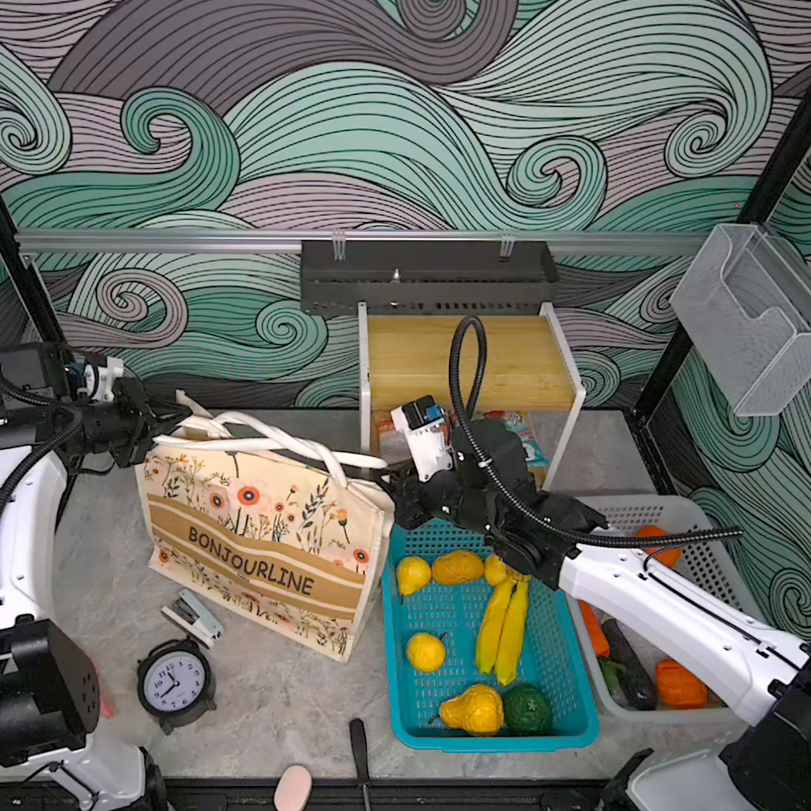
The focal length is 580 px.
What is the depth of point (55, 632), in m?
0.44
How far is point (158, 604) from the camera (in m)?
0.95
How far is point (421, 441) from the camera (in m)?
0.67
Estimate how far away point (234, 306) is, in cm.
108.8
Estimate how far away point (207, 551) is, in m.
0.86
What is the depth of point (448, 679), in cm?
87.6
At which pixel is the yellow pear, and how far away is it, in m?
(478, 710), 0.784 m
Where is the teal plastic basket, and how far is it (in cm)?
(481, 666), 85.4 cm
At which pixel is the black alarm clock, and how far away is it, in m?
(174, 677), 0.852 m
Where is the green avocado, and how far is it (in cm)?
(526, 709), 79.7 cm
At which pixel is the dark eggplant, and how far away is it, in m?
(629, 685), 0.833 m
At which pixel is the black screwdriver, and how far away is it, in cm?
(357, 736), 81.0 cm
